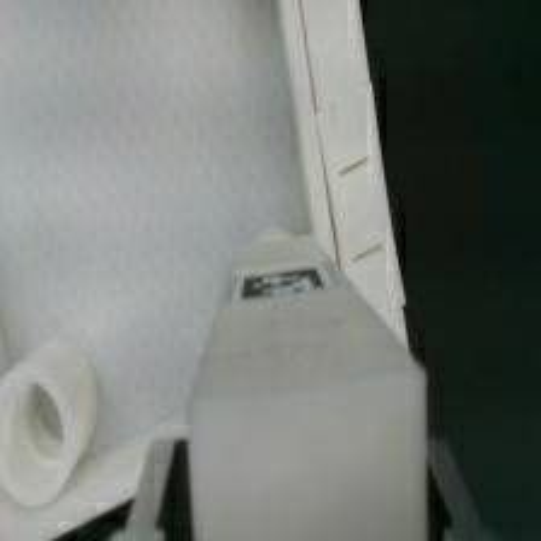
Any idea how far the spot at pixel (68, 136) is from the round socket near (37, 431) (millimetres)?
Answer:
73 mm
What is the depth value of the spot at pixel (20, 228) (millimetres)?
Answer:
173 mm
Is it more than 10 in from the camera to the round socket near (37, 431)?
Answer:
No
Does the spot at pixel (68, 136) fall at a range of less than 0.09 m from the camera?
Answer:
No
